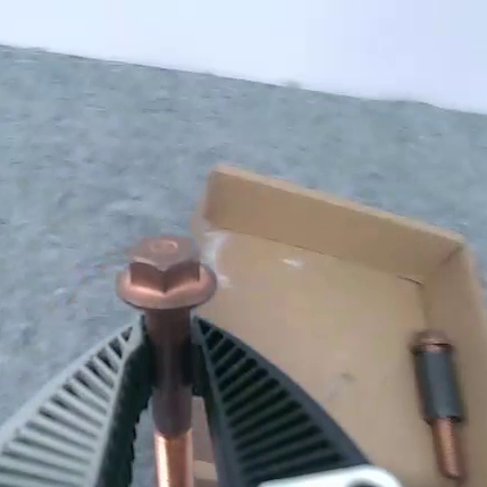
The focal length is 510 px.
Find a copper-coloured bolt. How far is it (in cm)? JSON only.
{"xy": [443, 411], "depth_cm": 25.4}
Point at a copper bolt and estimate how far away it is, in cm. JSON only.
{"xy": [165, 283], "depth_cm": 10.2}
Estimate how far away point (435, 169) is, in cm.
40.8
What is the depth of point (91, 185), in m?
0.314
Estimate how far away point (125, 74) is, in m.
0.396
